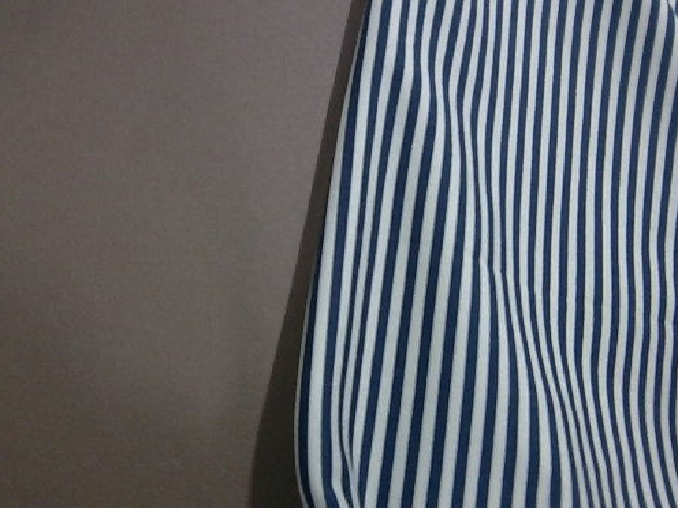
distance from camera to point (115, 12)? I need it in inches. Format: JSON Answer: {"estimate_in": 7.0}
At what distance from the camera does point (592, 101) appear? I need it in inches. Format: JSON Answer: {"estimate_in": 9.1}
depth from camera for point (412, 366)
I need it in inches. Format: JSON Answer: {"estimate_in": 7.0}
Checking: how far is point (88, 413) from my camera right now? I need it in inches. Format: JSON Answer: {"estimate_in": 6.1}
